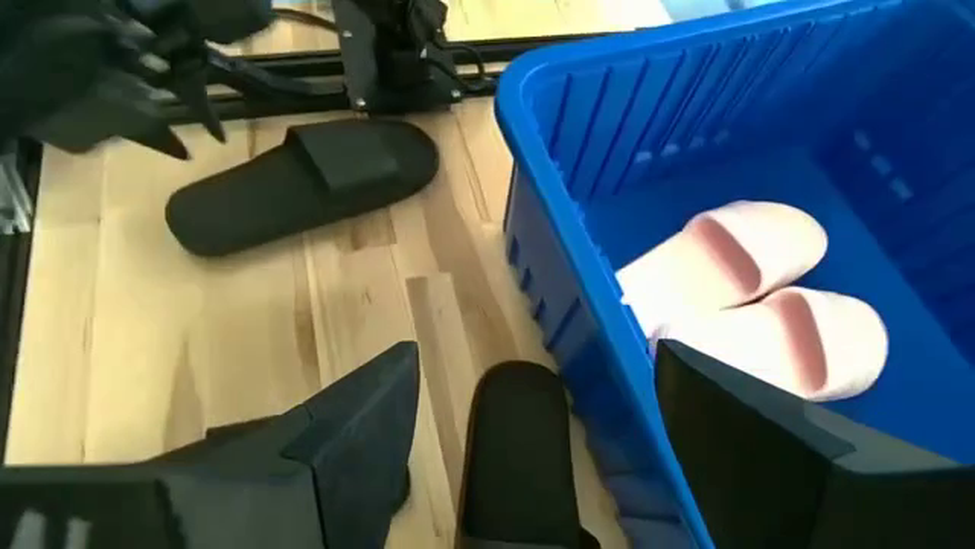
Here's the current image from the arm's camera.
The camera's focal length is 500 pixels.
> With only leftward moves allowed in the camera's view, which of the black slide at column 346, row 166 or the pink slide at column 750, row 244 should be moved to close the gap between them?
the pink slide
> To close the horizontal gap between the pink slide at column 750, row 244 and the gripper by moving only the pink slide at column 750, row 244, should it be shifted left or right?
left
